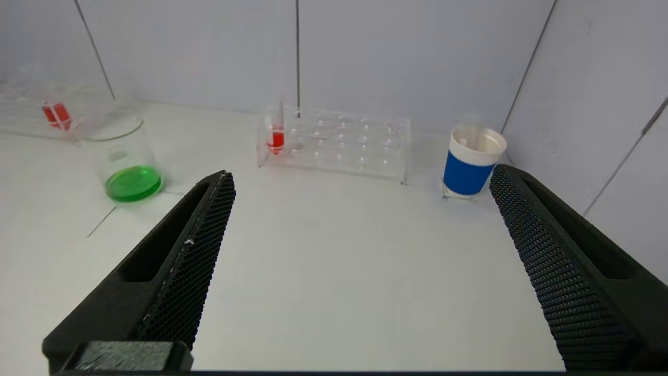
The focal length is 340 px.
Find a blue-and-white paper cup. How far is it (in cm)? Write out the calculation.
Position in the image: (476, 150)
Edge pixels: (468, 198), (481, 126)
Span in the image = √((481 − 468)² + (198 − 126)²) = 73 px
Physical span ≈ 10.6 cm
Depth = focal length × physical span ÷ span in the image = 340 × 10.6 ÷ 73 = 49.4 cm
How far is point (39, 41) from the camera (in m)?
0.650
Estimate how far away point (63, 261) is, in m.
0.387
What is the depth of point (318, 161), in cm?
54.6
